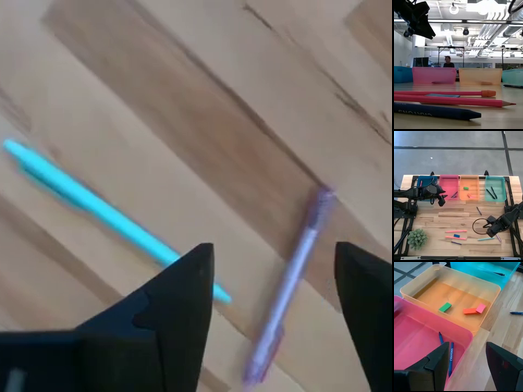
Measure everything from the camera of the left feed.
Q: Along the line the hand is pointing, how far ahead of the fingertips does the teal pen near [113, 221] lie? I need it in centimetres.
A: 8.0 cm
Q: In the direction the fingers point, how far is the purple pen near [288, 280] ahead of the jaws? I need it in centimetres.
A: 7.4 cm
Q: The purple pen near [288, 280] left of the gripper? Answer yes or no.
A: no
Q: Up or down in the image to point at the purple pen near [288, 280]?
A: down
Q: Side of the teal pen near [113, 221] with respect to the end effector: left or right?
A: left
